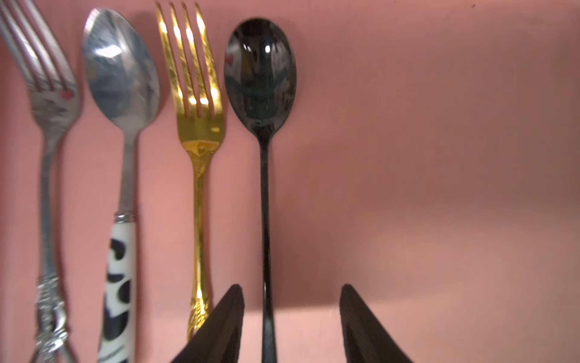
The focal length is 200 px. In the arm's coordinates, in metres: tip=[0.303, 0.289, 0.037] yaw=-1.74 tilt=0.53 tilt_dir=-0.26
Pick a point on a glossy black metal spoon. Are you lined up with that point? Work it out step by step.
Glossy black metal spoon: at (260, 66)
Going straight down, the gripper lands at: (289, 275)
Gap right in the image: about -0.016 m
Gap up in the image: about 0.106 m
Image right, in the arm's axes = (cos(yaw), sin(yaw)) = (cos(-1.74), sin(-1.74)) = (-0.168, -0.986)
Image up, in the arm's axes = (-sin(yaw), cos(yaw)) = (0.986, -0.168)
Move = gap right * image right + gap up * image up = -0.016 * (-0.168, -0.986) + 0.106 * (0.986, -0.168) = (0.107, -0.002) m
New position = tip + move = (0.303, 0.289) + (0.107, -0.002) = (0.410, 0.287) m
Length of the move = sqrt(0.107^2 + (-0.002)^2) = 0.107 m
Lined up (within 0.02 m)? 0.107 >= 0.02, so no
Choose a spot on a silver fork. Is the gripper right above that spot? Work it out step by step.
Silver fork: at (51, 85)
Going straight down, the gripper lands at: (289, 275)
Gap right in the image: about -0.131 m
Gap up in the image: about 0.098 m
Image right, in the arm's axes = (cos(yaw), sin(yaw)) = (cos(-1.74), sin(-1.74)) = (-0.168, -0.986)
Image up, in the arm's axes = (-sin(yaw), cos(yaw)) = (0.986, -0.168)
Move = gap right * image right + gap up * image up = -0.131 * (-0.168, -0.986) + 0.098 * (0.986, -0.168) = (0.119, 0.113) m
New position = tip + move = (0.303, 0.289) + (0.119, 0.113) = (0.422, 0.402) m
Length of the move = sqrt(0.119^2 + 0.113^2) = 0.164 m
Lined up (within 0.02 m)? 0.164 >= 0.02, so no
